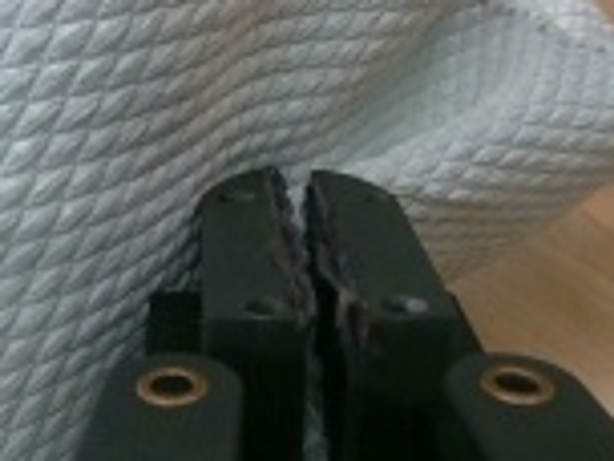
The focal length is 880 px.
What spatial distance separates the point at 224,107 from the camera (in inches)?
3.86

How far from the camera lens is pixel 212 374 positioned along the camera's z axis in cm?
7.3

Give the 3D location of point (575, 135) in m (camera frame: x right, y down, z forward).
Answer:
(0.036, -0.013, 0.122)

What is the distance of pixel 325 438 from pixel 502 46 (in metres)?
0.069

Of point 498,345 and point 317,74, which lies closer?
point 317,74

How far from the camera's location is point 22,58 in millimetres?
80

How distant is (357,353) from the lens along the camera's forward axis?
7.7cm

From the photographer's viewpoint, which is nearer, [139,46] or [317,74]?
[139,46]

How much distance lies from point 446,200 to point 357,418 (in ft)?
0.155

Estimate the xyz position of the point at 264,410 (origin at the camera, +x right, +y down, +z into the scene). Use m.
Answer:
(-0.004, 0.016, 0.078)

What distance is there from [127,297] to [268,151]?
0.027 meters

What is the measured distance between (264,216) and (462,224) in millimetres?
40

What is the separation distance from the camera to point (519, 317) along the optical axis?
0.163 metres

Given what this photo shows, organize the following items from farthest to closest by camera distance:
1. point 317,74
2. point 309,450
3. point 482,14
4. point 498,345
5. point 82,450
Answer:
point 498,345 → point 482,14 → point 317,74 → point 309,450 → point 82,450

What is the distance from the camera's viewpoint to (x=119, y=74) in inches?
3.45

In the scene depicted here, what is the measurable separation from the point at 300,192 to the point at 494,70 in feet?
0.114

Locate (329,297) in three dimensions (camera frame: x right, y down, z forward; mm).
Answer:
(2, 6, 86)

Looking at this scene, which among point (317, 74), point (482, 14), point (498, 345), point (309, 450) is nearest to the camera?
point (309, 450)

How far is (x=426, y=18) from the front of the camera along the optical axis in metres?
0.116

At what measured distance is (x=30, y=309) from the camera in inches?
3.46

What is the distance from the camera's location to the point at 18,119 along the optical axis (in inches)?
3.18
